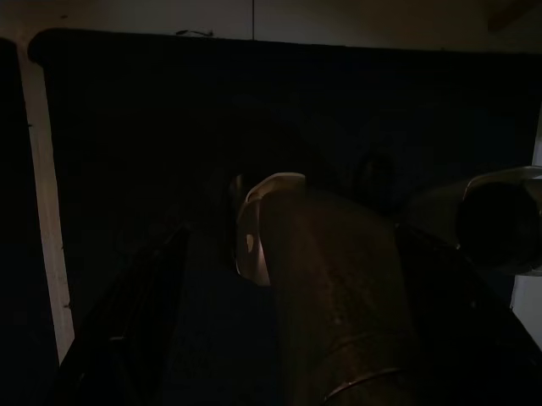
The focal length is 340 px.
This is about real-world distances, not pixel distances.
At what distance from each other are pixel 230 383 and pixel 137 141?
463 millimetres

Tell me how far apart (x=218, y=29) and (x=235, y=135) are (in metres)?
0.175

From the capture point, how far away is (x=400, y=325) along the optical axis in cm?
9.1

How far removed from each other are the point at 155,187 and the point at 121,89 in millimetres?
166

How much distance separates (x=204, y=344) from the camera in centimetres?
60.5

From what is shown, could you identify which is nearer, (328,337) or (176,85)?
(328,337)

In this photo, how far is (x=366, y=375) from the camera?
0.079 meters

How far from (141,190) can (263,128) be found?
230 mm

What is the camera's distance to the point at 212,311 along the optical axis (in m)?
0.595

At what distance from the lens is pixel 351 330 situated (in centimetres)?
9.1

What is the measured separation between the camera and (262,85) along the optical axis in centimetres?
56.4

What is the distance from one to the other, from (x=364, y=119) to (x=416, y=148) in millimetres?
111

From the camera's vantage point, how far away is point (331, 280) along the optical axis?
0.108m

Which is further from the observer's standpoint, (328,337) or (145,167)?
(145,167)

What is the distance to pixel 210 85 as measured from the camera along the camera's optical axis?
559 millimetres

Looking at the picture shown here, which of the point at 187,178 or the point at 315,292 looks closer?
the point at 315,292

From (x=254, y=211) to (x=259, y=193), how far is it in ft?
0.106

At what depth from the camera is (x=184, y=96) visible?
55.7 centimetres

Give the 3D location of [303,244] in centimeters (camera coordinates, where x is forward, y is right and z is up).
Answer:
(13.4, 1.3, -1.6)

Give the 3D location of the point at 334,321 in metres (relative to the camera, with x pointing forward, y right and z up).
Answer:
(0.095, 0.018, -0.033)

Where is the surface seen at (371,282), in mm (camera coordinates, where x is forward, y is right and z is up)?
(104, 31, -24)
